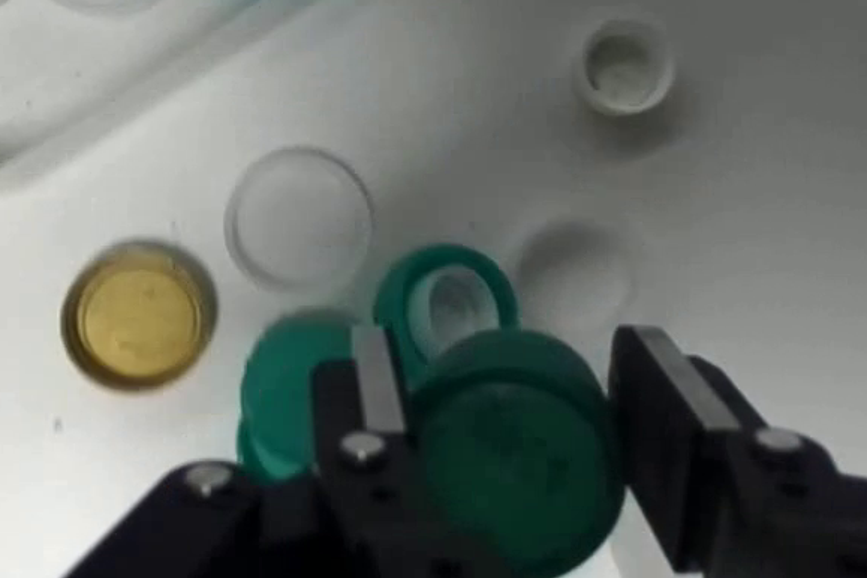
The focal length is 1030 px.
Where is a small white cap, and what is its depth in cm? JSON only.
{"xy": [625, 66], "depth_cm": 30.0}
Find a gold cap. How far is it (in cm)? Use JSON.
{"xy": [138, 319], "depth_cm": 28.3}
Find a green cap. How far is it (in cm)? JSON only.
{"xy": [518, 460], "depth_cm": 15.6}
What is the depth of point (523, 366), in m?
0.16
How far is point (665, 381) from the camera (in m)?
0.15
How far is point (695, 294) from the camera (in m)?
0.30
